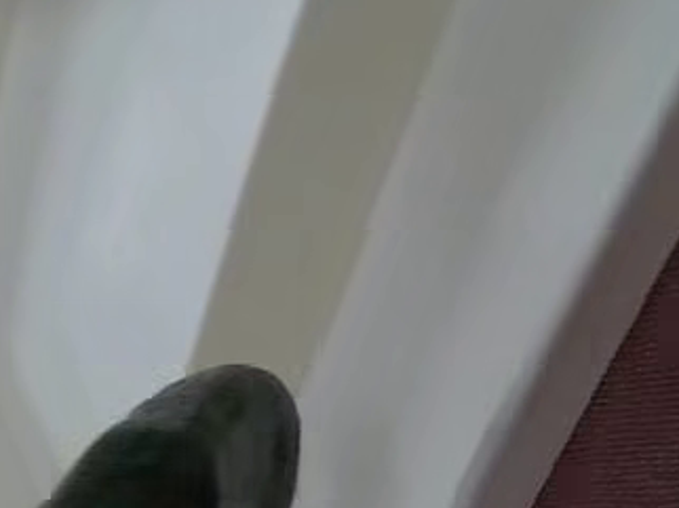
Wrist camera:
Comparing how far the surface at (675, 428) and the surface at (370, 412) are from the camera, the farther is the surface at (370, 412).
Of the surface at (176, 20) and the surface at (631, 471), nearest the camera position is the surface at (631, 471).
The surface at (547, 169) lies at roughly 13 cm from the camera.
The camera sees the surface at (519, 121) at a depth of 13 cm.
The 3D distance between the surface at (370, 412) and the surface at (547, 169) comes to 5 cm.
